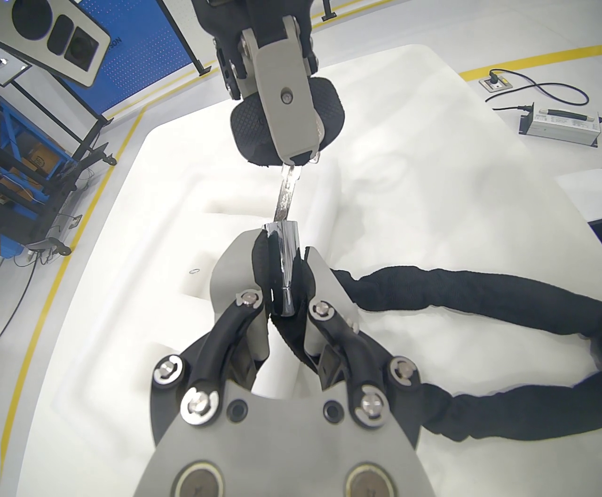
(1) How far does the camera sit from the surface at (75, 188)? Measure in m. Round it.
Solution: 2.11
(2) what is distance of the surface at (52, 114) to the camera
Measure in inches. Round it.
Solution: 88
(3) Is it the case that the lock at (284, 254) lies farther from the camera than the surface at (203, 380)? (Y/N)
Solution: Y.
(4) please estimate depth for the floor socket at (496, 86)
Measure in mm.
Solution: 1056
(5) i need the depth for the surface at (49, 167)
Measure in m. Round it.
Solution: 2.14
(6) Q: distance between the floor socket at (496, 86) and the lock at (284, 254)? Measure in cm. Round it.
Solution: 167
